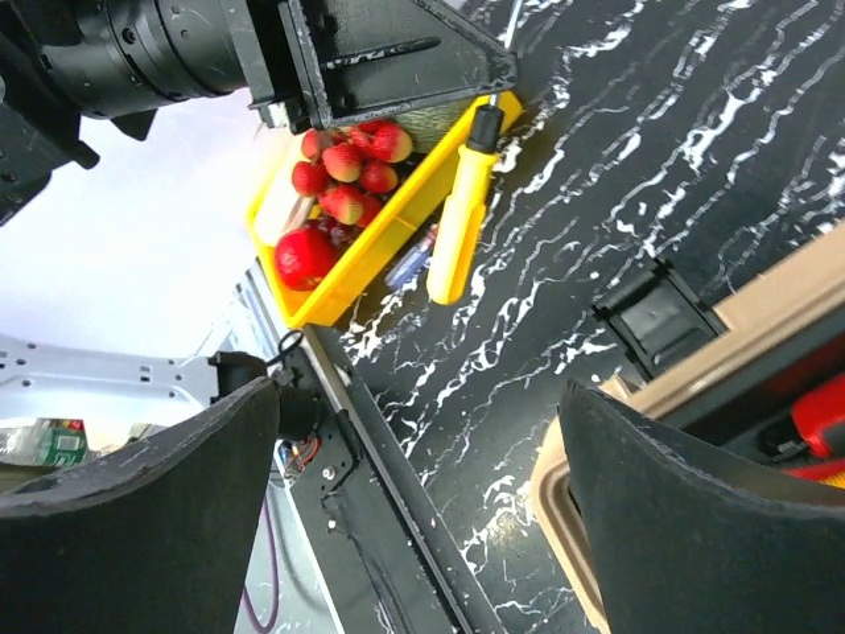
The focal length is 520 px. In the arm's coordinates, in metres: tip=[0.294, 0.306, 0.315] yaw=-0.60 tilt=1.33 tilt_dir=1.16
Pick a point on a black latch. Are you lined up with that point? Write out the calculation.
Black latch: pixel (662, 322)
Where the gripper would land if lowered straight down: (686, 475)
Gap right in the picture ≈ 0.032 m (measured parallel to the ground, though from here the point appears left of the landing spot)
Gap up in the picture ≈ 0.066 m
Picture right, in the arm's axes = (cos(yaw), sin(yaw)) = (cos(-0.60), sin(-0.60)) = (0.825, -0.565)
Picture up, in the arm's axes = (-sin(yaw), cos(yaw)) = (0.565, 0.825)
Move = gap right × picture right + gap up × picture up = 0.032 × (0.825, -0.565) + 0.066 × (0.565, 0.825) = (0.064, 0.036) m
Target = tip + move = (0.294, 0.306) + (0.064, 0.036) = (0.358, 0.342) m
Distance to move = √(0.064² + 0.036²) = 0.073 m
Lined up (within 0.02 m)? 0.073 ≥ 0.02, so no
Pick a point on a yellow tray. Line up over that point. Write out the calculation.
Yellow tray: pixel (427, 188)
Where the gripper would land if lowered straight down: (686, 475)
Gap right in the picture ≈ -0.192 m
Gap up in the picture ≈ 0.311 m
Picture right, in the arm's axes = (cos(yaw), sin(yaw)) = (cos(-0.60), sin(-0.60)) = (0.825, -0.565)
Picture up, in the arm's axes = (-sin(yaw), cos(yaw)) = (0.565, 0.825)
Move = gap right × picture right + gap up × picture up = -0.192 × (0.825, -0.565) + 0.311 × (0.565, 0.825) = (0.017, 0.365) m
Target = tip + move = (0.294, 0.306) + (0.017, 0.365) = (0.311, 0.671) m
Distance to move = √(0.017² + 0.365²) = 0.365 m
Lined up already (within 0.02 m)? 0.365 ≥ 0.02, so no
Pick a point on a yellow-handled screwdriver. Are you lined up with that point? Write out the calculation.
Yellow-handled screwdriver: pixel (465, 208)
Where the gripper would land if lowered straight down: (686, 475)
Gap right in the picture ≈ -0.021 m
Gap up in the picture ≈ 0.105 m
Picture right, in the arm's axes = (cos(yaw), sin(yaw)) = (cos(-0.60), sin(-0.60)) = (0.825, -0.565)
Picture up, in the arm's axes = (-sin(yaw), cos(yaw)) = (0.565, 0.825)
Move = gap right × picture right + gap up × picture up = -0.021 × (0.825, -0.565) + 0.105 × (0.565, 0.825) = (0.042, 0.098) m
Target = tip + move = (0.294, 0.306) + (0.042, 0.098) = (0.336, 0.404) m
Distance to move = √(0.042² + 0.098²) = 0.107 m
Lined up (within 0.02 m)? 0.107 ≥ 0.02, so no
